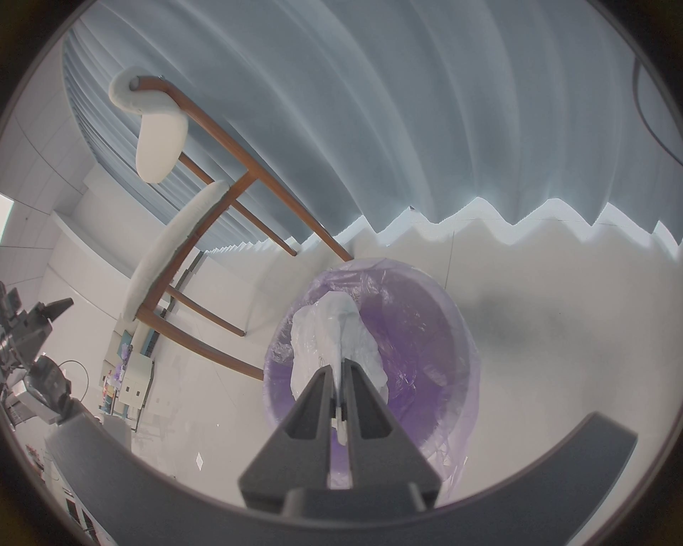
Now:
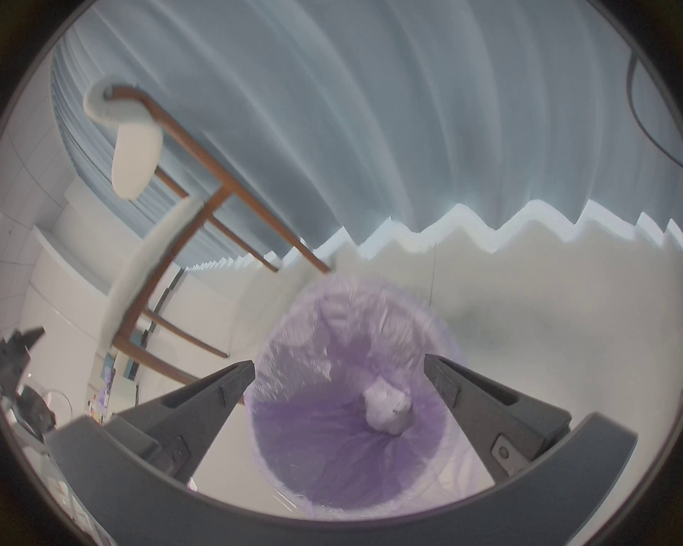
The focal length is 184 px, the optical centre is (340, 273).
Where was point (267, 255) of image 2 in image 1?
[287, 240]
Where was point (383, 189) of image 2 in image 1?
[404, 178]
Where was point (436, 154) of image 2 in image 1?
[457, 145]
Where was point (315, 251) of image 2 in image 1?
[335, 236]
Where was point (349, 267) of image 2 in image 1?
[367, 253]
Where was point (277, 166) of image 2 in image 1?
[300, 153]
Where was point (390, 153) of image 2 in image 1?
[411, 144]
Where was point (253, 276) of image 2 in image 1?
[272, 259]
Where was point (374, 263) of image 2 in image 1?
[391, 251]
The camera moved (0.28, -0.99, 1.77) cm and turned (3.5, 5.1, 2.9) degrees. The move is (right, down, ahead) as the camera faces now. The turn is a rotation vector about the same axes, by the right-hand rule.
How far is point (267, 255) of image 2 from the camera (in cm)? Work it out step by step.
In image 1: (287, 240)
Lens distortion: small
Corrected for the turn = (287, 240) rotated by (-3.5, -5.1, -2.9) degrees = (268, 254)
Disparity in x = 268 - 267 = 1 px, too small to triangulate
Depth ≈ 79.9 cm
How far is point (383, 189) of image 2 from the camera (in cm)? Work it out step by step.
In image 1: (404, 178)
Lens distortion: too large to triangulate
Depth ≈ 45.4 cm
